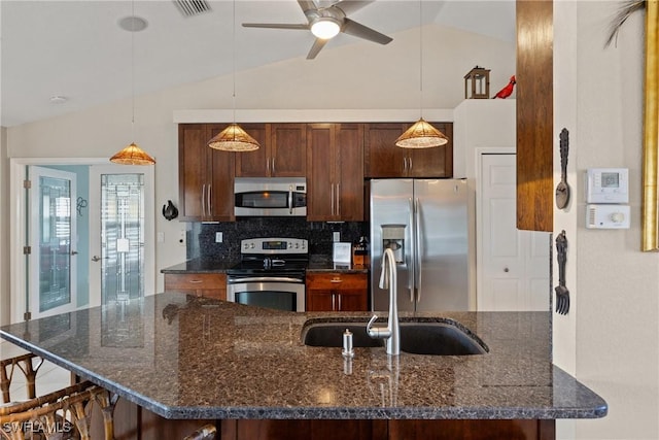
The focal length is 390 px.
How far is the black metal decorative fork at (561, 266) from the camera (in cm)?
117.9
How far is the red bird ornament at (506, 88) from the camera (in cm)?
358.4
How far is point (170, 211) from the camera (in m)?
4.172
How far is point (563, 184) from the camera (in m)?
1.171
